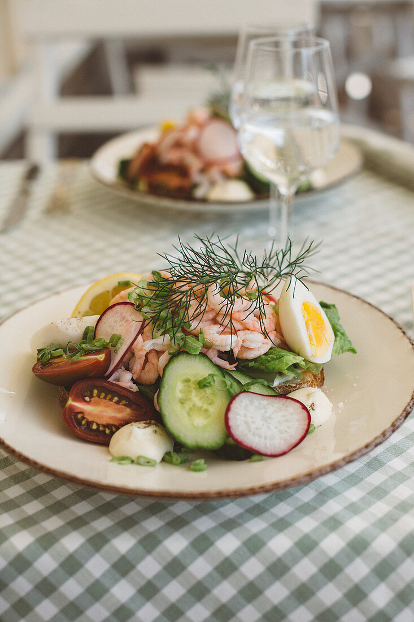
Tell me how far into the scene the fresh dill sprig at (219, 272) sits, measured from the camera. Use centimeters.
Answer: Looks like 52.8 cm.
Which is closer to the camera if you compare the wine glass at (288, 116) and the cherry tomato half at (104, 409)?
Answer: The cherry tomato half, it seems.
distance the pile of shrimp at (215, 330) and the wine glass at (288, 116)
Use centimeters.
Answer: Straight line: 26.5 cm.
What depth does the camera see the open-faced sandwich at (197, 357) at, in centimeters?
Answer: It's 50.2 cm away.
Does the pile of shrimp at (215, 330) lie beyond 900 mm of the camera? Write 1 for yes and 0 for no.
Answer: 0
